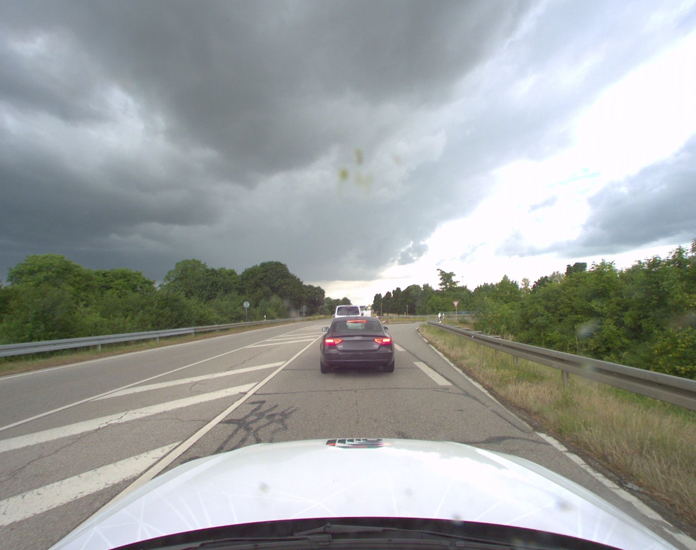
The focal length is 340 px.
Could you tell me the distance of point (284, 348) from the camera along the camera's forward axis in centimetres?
1447

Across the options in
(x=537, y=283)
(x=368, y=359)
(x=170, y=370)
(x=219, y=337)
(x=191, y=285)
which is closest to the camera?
(x=368, y=359)

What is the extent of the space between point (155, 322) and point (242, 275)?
5486cm

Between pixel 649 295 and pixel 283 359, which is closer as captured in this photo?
pixel 283 359

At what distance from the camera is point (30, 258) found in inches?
1515

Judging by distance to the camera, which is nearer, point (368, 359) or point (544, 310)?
point (368, 359)

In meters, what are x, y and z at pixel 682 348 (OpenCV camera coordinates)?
(13.65, 2.97, 13.78)

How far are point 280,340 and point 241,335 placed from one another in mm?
6335

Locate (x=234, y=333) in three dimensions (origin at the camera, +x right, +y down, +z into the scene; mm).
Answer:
(-8653, 4422, 25871)

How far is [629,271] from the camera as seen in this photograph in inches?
810

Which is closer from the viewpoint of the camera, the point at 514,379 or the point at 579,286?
the point at 514,379

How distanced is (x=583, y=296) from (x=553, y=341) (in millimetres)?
3365

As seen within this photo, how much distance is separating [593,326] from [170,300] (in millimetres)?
25077

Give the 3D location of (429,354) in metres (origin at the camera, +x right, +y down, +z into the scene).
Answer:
(2.77, 2.68, 11.52)

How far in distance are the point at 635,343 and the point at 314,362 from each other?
16.9 meters

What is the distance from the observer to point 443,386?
268 inches

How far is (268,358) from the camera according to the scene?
36.7 ft

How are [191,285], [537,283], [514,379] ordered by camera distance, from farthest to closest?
[537,283]
[191,285]
[514,379]

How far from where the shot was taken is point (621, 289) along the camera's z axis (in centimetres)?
1909

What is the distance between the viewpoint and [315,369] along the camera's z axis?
352 inches

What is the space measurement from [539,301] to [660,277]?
427 inches

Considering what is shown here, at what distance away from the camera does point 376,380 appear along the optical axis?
7430 mm

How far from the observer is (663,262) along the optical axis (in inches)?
652
